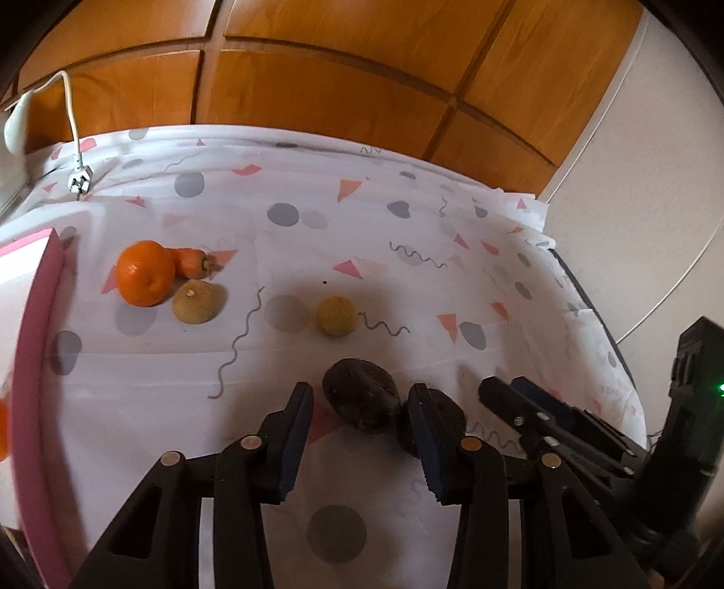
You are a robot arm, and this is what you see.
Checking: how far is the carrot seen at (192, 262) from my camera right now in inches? About 6.1 inches from the camera.
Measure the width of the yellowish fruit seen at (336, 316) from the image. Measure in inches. Maybe 1.0 inches.
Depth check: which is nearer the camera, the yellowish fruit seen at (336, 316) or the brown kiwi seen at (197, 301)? the brown kiwi
